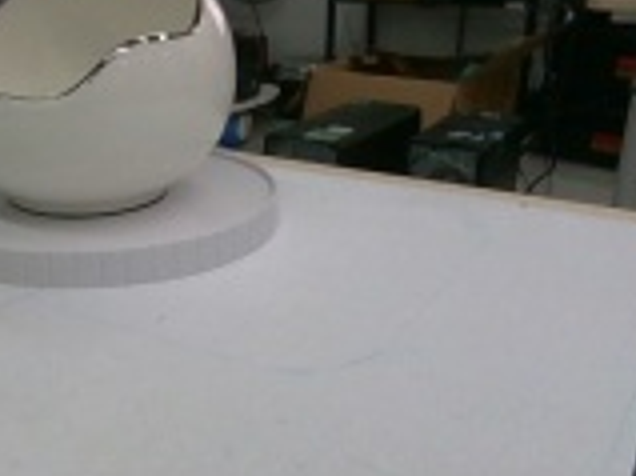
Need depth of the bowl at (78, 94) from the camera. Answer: It's roughly 318 millimetres from the lens.
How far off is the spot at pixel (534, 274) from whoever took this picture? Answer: The spot at pixel (534, 274) sits about 357 millimetres away.
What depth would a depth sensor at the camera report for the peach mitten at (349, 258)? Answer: I can't see the peach mitten here.
